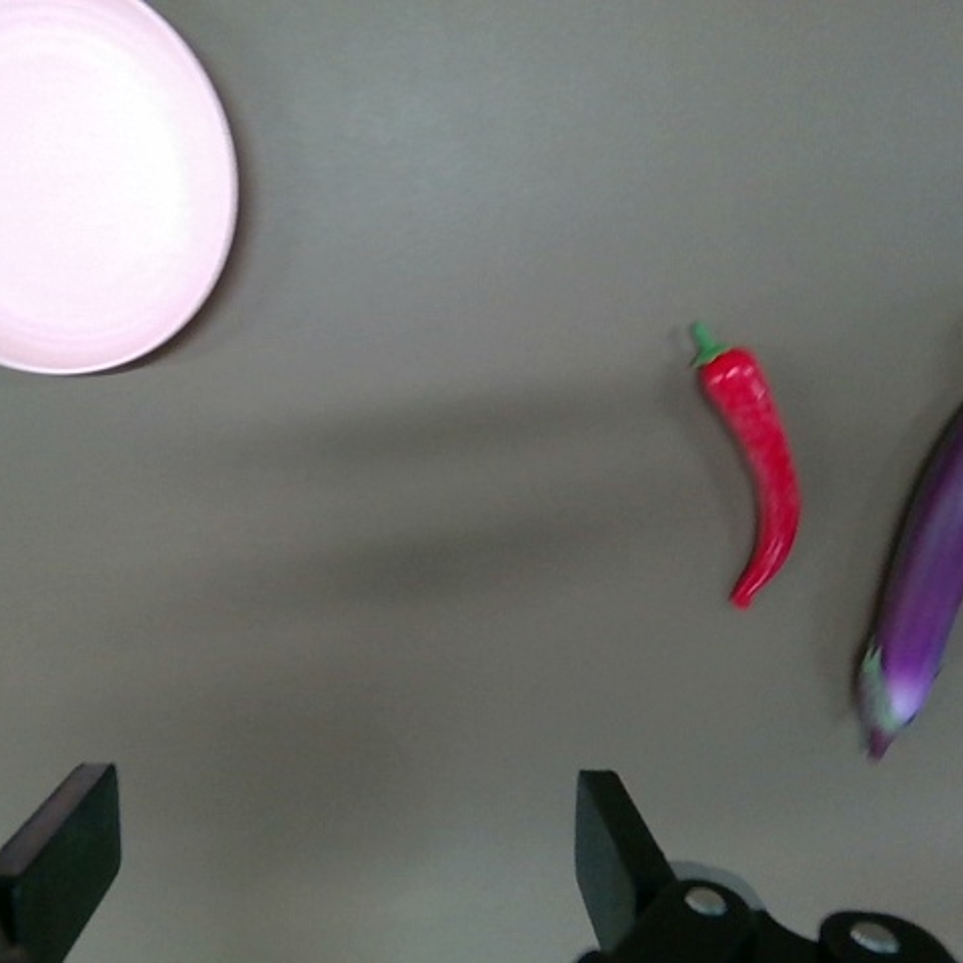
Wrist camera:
[request] In the wrist camera image, does the red chili pepper need to be moved right or left to be at the pale pink plate at column 35, row 149?
[reply] Left.
[request] In the image, going from the red chili pepper to the pale pink plate at column 35, row 149, is the direction up or down?
[reply] Up.
